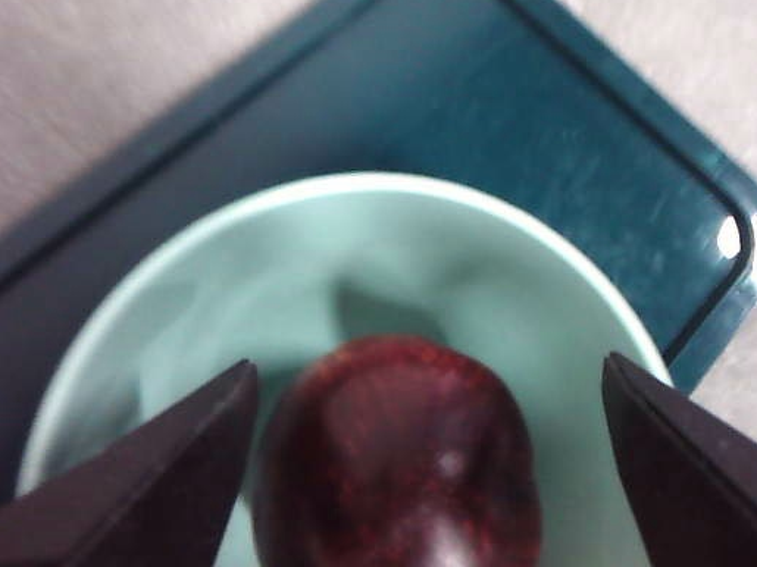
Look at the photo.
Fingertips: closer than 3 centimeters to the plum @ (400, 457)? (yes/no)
Yes
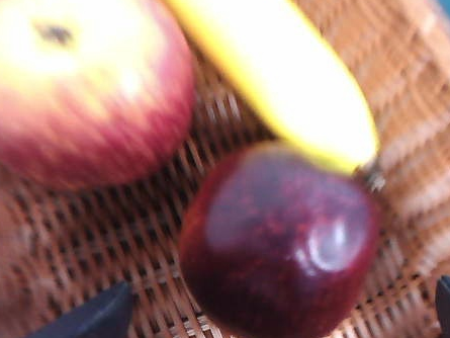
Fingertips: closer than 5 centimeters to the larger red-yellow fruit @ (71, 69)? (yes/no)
No
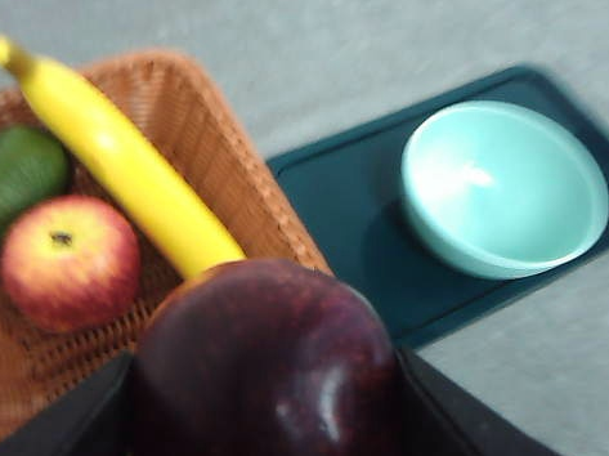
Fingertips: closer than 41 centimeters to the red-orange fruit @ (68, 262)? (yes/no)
Yes
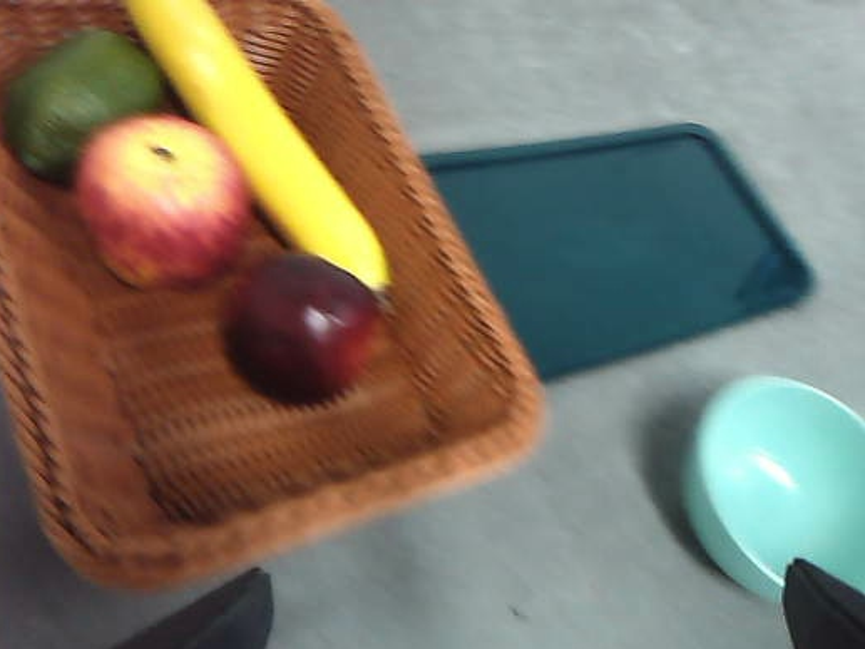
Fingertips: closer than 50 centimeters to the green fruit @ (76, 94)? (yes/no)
Yes
